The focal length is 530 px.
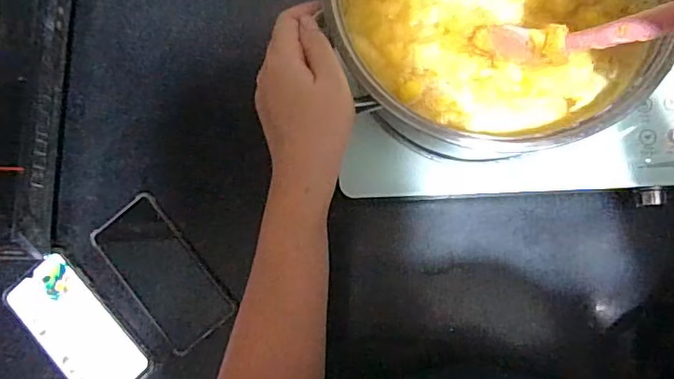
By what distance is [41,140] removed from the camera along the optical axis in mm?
537

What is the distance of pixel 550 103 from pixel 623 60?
0.066 metres

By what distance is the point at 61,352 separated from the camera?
0.553 metres

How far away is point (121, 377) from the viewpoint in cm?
54.4

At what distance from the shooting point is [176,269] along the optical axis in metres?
0.554

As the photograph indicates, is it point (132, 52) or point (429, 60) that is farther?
point (132, 52)

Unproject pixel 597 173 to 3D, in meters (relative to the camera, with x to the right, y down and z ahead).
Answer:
(0.246, -0.015, 0.496)

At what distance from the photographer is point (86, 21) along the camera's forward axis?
0.607m

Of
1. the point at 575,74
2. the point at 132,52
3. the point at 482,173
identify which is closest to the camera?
the point at 575,74

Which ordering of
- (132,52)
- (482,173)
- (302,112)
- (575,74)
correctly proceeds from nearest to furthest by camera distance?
(302,112), (575,74), (482,173), (132,52)

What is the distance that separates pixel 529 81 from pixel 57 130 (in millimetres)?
472

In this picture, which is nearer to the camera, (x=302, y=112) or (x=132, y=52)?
(x=302, y=112)

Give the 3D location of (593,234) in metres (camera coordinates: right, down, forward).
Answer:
(0.265, 0.046, 0.541)

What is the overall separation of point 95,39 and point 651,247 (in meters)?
0.640

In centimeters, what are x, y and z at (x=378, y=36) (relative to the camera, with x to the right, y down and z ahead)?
(3.3, -11.9, 41.3)

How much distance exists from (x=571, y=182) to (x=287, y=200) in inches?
11.68

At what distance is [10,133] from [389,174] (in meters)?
0.358

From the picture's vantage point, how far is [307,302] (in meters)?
0.362

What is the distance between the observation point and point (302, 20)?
0.379 m

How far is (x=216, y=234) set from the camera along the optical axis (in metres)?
0.575

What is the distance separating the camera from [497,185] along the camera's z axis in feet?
1.700

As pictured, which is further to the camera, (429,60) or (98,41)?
(98,41)

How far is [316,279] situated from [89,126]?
367mm
